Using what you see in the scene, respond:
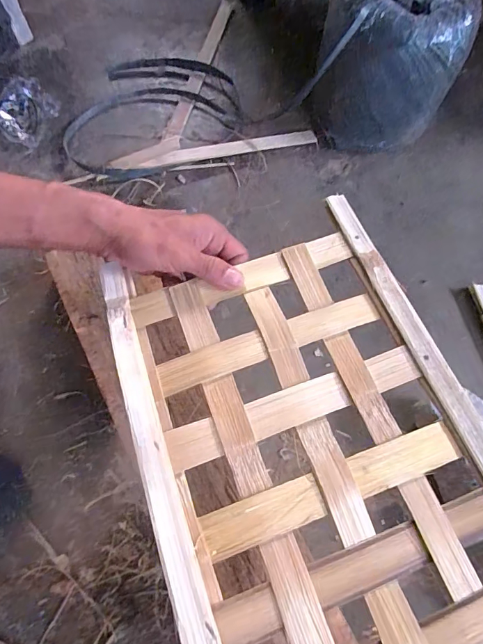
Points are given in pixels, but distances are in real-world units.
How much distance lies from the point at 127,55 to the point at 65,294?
1.475ft

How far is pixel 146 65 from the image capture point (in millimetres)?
682

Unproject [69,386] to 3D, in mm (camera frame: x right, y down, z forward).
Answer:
(-192, 72, 478)

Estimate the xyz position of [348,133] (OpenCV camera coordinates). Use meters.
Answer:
(0.156, -0.274, 0.617)

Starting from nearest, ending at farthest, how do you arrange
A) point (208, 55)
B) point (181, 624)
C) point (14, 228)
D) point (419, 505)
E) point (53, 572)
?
point (181, 624)
point (419, 505)
point (14, 228)
point (53, 572)
point (208, 55)

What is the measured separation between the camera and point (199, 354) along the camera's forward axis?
0.325 m

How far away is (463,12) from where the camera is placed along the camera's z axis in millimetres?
498

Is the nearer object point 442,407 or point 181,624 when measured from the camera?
point 181,624

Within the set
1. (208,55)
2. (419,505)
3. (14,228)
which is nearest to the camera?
(419,505)

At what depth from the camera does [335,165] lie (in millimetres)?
622

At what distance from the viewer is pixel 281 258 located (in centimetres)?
36.2

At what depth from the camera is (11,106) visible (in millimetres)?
608

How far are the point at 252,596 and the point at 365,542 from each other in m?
0.077

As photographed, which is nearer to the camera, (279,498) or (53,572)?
(279,498)

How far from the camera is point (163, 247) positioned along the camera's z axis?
0.335m

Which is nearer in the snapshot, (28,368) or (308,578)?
(308,578)

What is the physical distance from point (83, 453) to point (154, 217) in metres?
0.268

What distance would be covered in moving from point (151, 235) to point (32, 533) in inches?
12.44

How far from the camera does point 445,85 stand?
54.1cm

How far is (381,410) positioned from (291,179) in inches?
16.01

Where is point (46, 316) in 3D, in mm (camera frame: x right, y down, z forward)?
(-233, -6, 513)

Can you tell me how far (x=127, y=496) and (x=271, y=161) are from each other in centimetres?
47.8

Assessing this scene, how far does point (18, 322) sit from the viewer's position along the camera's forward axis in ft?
1.674
